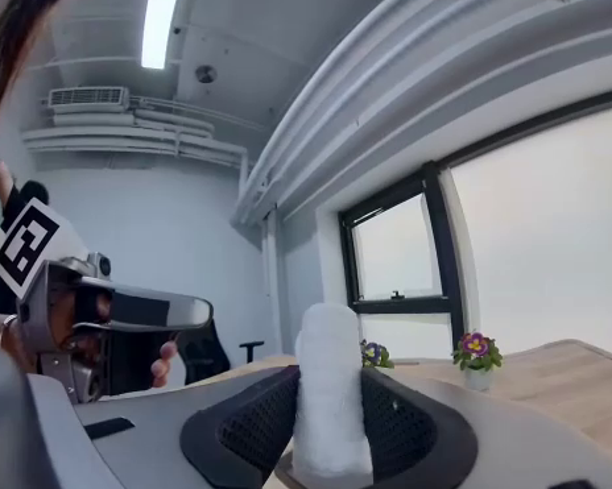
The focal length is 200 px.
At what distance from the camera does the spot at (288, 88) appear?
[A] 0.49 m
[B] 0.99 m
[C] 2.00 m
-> [C] 2.00 m
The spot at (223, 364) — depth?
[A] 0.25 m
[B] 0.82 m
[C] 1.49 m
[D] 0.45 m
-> [C] 1.49 m
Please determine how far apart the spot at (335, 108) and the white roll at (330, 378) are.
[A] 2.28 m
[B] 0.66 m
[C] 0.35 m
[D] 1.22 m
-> [D] 1.22 m
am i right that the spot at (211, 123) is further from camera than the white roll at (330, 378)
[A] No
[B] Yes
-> [B] Yes
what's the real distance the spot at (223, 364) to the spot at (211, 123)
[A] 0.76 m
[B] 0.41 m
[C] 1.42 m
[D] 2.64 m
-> [D] 2.64 m
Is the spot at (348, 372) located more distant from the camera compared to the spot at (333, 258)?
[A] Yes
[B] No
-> [B] No
